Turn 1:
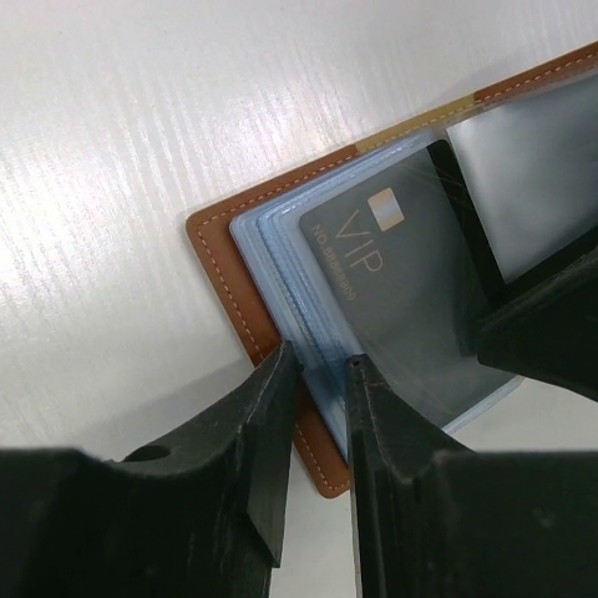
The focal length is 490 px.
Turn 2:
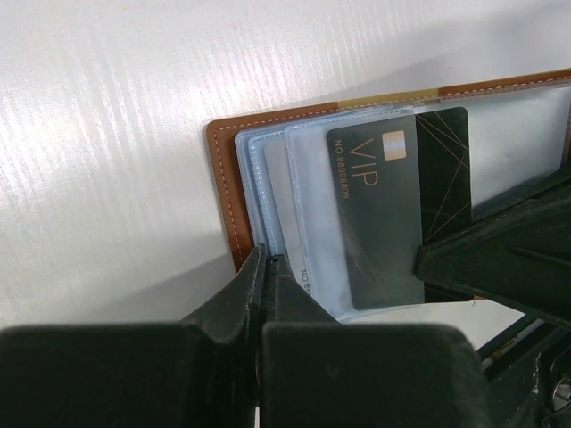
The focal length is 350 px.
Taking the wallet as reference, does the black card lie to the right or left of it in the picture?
left
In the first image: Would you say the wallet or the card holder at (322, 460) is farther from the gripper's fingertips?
wallet
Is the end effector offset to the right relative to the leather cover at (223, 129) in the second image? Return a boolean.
True
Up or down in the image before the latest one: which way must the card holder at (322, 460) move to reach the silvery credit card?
up
